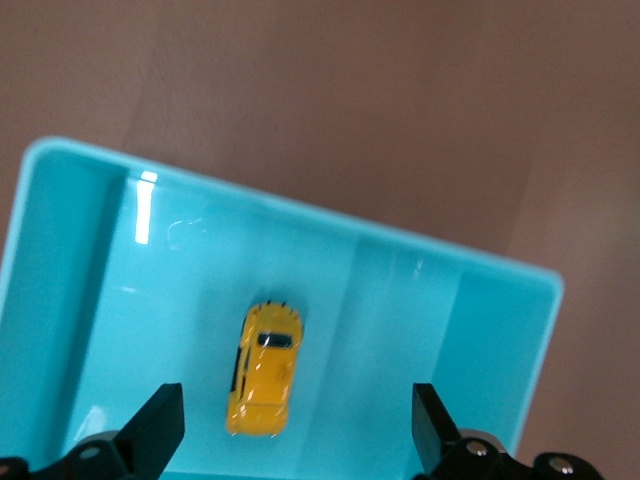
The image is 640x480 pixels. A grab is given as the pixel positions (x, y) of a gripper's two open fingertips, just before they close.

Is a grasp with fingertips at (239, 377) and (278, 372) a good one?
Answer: No

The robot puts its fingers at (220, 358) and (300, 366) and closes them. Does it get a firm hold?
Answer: Yes

